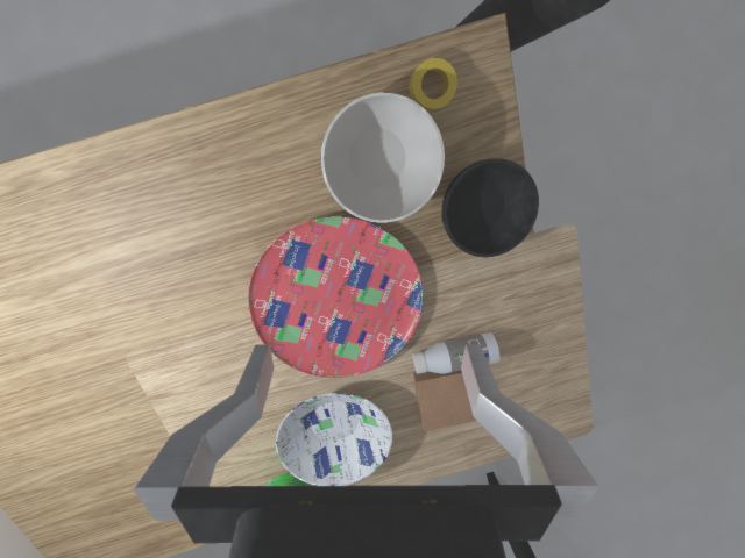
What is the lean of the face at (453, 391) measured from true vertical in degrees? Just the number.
90
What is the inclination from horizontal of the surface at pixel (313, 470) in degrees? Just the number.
46
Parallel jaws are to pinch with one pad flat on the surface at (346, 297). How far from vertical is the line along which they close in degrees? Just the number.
0
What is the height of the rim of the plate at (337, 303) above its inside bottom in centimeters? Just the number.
1.5
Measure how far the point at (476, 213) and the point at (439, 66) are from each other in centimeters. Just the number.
18.1
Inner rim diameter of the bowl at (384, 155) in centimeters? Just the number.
13.0
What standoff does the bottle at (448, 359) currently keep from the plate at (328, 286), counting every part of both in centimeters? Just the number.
1.8
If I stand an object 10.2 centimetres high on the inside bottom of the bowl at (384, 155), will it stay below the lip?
No.
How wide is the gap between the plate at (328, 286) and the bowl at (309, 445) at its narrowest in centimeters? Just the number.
2.3
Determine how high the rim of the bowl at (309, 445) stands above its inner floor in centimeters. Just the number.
4.5
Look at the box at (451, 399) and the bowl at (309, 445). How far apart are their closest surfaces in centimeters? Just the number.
5.4
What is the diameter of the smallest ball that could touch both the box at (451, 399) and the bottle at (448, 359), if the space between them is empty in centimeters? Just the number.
0.8
